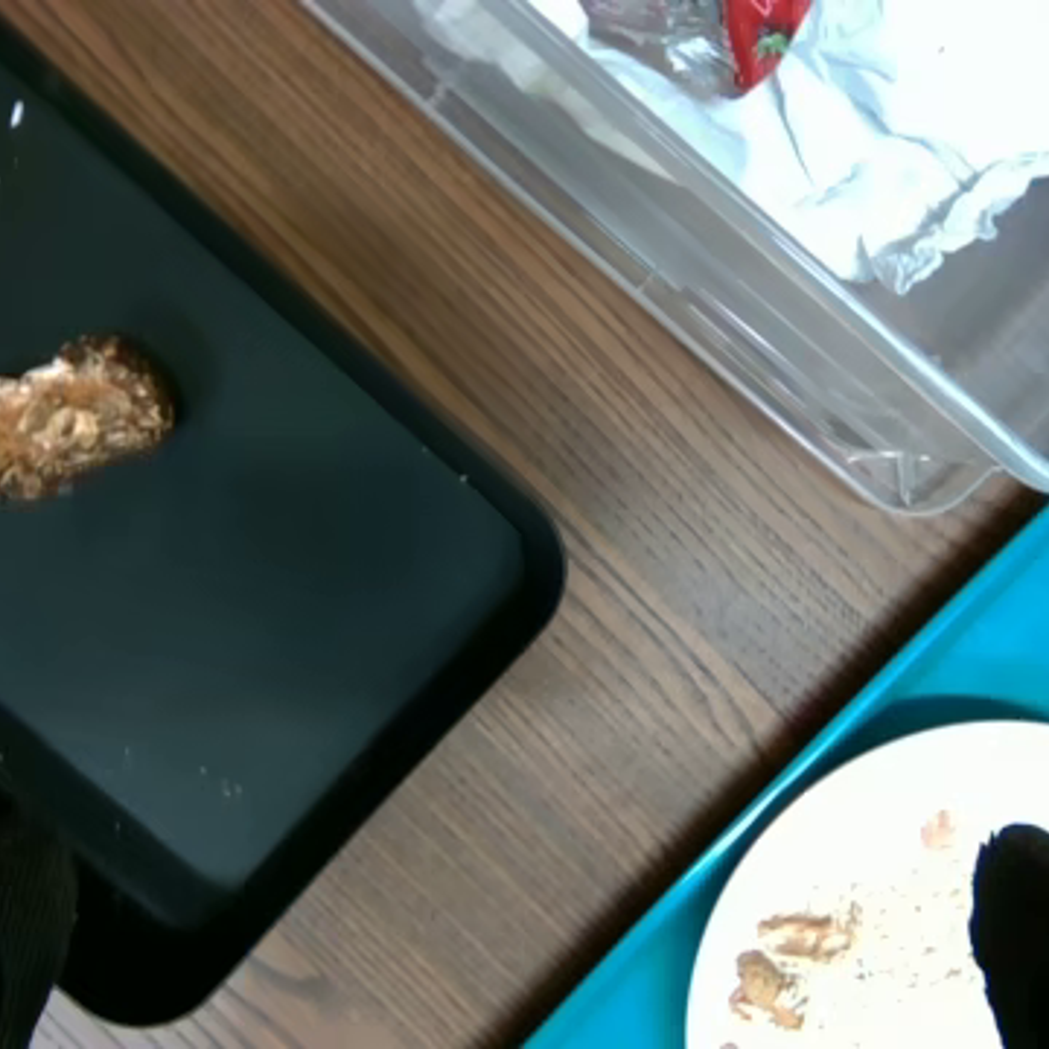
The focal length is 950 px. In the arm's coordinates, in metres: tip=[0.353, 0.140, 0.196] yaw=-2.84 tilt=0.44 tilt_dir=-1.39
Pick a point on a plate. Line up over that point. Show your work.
Plate: pixel (852, 875)
Where the gripper would land: (483, 623)
Offset right in the image ≈ 0.117 m
Offset up in the image ≈ -0.078 m
Image right, in the arm's axes = (cos(yaw), sin(yaw)) = (cos(-2.84), sin(-2.84)) = (-0.955, -0.297)
Image up, in the arm's axes = (-sin(yaw), cos(yaw)) = (0.297, -0.955)
Move = offset right × image right + offset up × image up = 0.117 × (-0.955, -0.297) + (-0.078) × (0.297, -0.955) = (-0.135, 0.040) m
Goal = tip + move = (0.353, 0.140) + (-0.135, 0.040) = (0.218, 0.180) m
Length of the move = √((-0.135)² + 0.040²) = 0.141 m
Lined up already (within 0.02 m)? 0.141 ≥ 0.02, so no
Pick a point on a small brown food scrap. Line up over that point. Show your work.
Small brown food scrap: pixel (42, 426)
Where the gripper would land: (483, 623)
Offset right in the image ≈ -0.126 m
Offset up in the image ≈ 0.057 m
Image right, in the arm's axes = (cos(yaw), sin(yaw)) = (cos(-2.84), sin(-2.84)) = (-0.955, -0.297)
Image up, in the arm's axes = (-sin(yaw), cos(yaw)) = (0.297, -0.955)
Move = offset right × image right + offset up × image up = -0.126 × (-0.955, -0.297) + 0.057 × (0.297, -0.955) = (0.137, -0.017) m
Goal = tip + move = (0.353, 0.140) + (0.137, -0.017) = (0.490, 0.123) m
Length of the move = √(0.137² + (-0.017)²) = 0.138 m
Lined up already (within 0.02 m)? 0.138 ≥ 0.02, so no
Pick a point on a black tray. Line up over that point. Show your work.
Black tray: pixel (170, 657)
Where the gripper would land: (483, 623)
Offset right in the image ≈ -0.097 m
Offset up in the image ≈ -0.012 m
Image right, in the arm's axes = (cos(yaw), sin(yaw)) = (cos(-2.84), sin(-2.84)) = (-0.955, -0.297)
Image up, in the arm's axes = (-sin(yaw), cos(yaw)) = (0.297, -0.955)
Move = offset right × image right + offset up × image up = -0.097 × (-0.955, -0.297) + (-0.012) × (0.297, -0.955) = (0.089, 0.040) m
Goal = tip + move = (0.353, 0.140) + (0.089, 0.040) = (0.442, 0.180) m
Length of the move = √(0.089² + 0.040²) = 0.098 m
Lined up already (within 0.02 m)? 0.098 ≥ 0.02, so no
